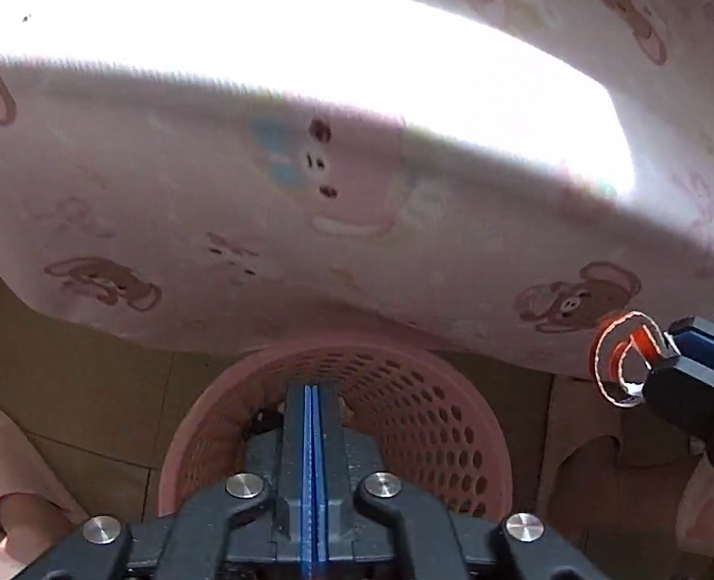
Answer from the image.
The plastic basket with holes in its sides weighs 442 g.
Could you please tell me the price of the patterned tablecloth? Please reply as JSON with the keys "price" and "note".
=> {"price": null, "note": "The price cannot be told from the photo."}
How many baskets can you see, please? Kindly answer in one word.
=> One
Give an estimate of the distance between the spot at (3, 465) and the spot at pixel (35, 259).
=> Close to 30.1 cm.
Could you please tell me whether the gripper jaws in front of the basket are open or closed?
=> The gripper jaws are closed together.
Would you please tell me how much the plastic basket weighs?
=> The plastic basket weighs 442 g.
Distance from the basket at (455, 418) to the spot at pixel (580, 332)?
=> Roughly 14.2 cm in a straight line.
Which is farther from the spot the photo was taken from, the spot at (3, 465) or the spot at pixel (156, 112)?
=> It's the spot at (3, 465).
